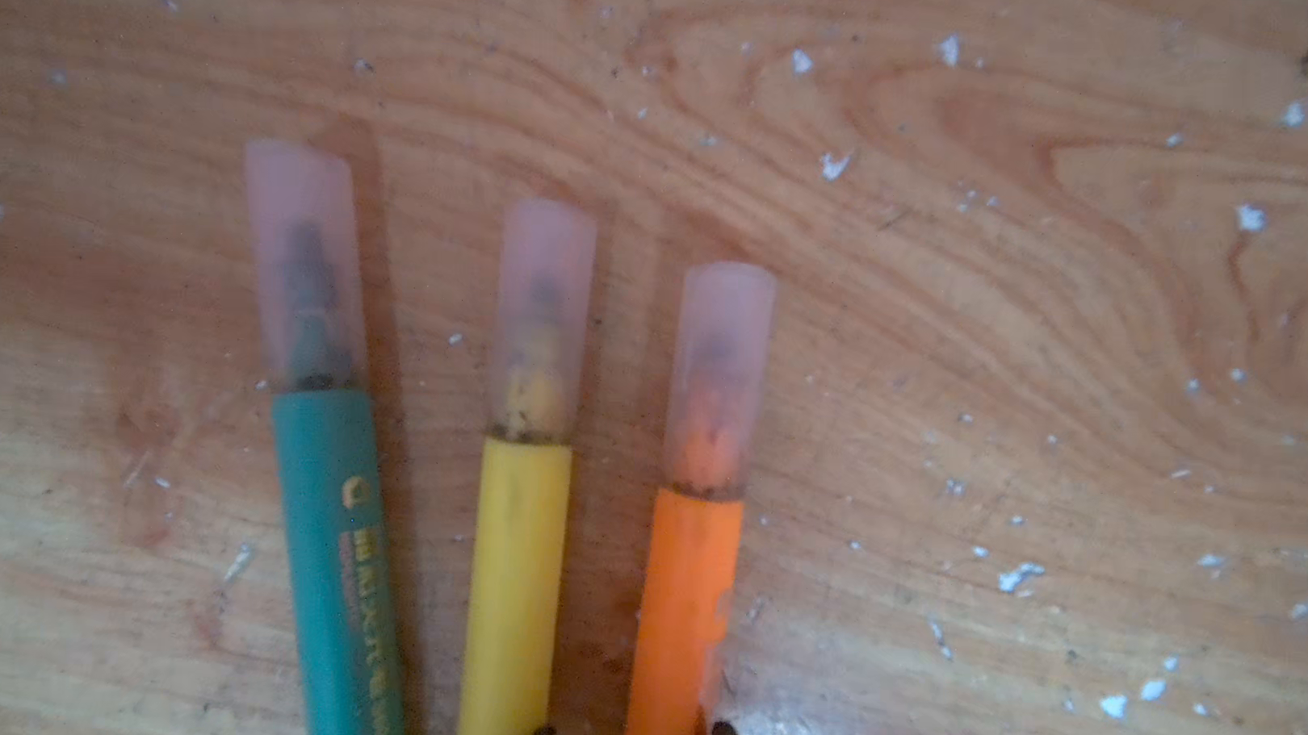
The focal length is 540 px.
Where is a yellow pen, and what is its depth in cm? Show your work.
Position in the image: (552, 233)
Edges: (474, 539), (563, 548)
Size in the image = √((563 - 474)² + (548 - 539)²) = 89 px
True size ≈ 1.5 cm
Depth = focal length × true size / size in the image = 540 × 1.5 / 89 = 9.1 cm
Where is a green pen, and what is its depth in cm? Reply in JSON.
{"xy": [299, 179], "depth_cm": 9.2}
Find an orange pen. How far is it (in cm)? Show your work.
Position in the image: (730, 290)
Edges: (643, 601), (727, 613)
Size in the image = √((727 - 643)² + (613 - 601)²) = 85 px
True size ≈ 1.5 cm
Depth = focal length × true size / size in the image = 540 × 1.5 / 85 = 9.5 cm
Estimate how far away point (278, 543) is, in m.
0.10
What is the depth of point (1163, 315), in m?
0.10
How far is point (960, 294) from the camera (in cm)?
10.1
